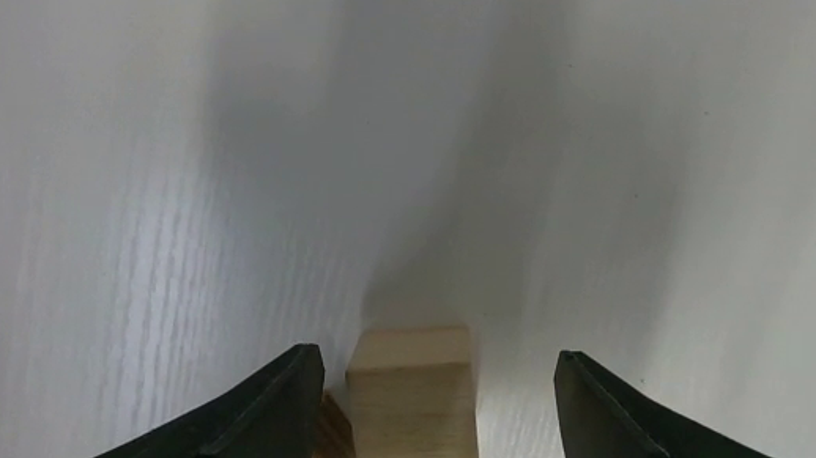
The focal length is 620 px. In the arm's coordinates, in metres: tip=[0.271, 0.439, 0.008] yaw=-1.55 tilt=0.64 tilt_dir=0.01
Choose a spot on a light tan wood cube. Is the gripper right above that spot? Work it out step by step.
Light tan wood cube: at (410, 378)
Where the gripper would land: (432, 366)
Error right in the picture ≈ -0.005 m
Error up in the picture ≈ 0.001 m
Picture right, in the arm's axes = (cos(yaw), sin(yaw)) = (cos(-1.55), sin(-1.55)) = (0.021, -1.000)
Picture up, in the arm's axes = (-sin(yaw), cos(yaw)) = (1.000, 0.021)
Move = error right × picture right + error up × picture up = -0.005 × (0.021, -1.000) + 0.001 × (1.000, 0.021) = (0.001, 0.005) m
New position = tip + move = (0.271, 0.439) + (0.001, 0.005) = (0.272, 0.444) m
Distance to move = √(0.001² + 0.005²) = 0.005 m
Lined up (within 0.02 m)? 0.005 < 0.02, so yes
